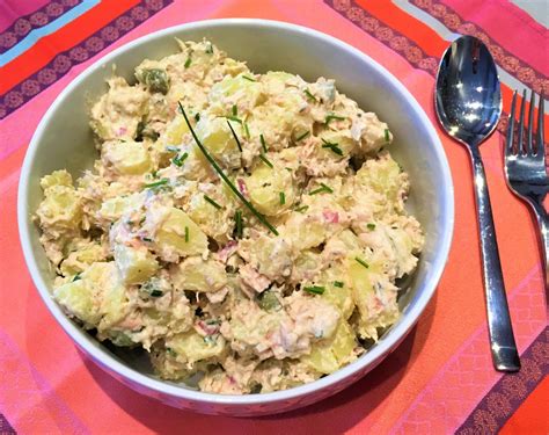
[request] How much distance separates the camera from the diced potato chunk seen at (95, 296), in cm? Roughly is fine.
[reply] approximately 42cm
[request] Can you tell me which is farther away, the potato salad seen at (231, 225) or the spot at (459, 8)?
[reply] the spot at (459, 8)
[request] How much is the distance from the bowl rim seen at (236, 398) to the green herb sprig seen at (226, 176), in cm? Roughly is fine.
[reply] approximately 12cm
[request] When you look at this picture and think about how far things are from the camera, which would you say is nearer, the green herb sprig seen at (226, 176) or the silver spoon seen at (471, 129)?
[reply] the green herb sprig
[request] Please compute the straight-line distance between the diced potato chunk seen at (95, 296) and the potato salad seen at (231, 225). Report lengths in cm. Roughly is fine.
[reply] approximately 8cm
